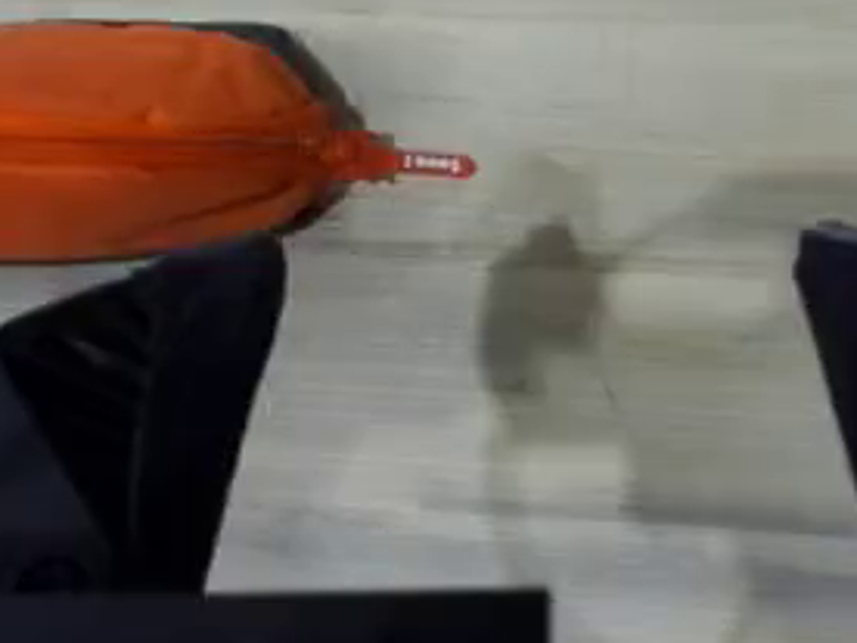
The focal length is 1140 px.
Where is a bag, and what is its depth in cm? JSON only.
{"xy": [38, 141], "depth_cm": 34.0}
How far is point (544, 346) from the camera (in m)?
0.412
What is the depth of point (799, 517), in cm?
39.9
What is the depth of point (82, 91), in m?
0.345
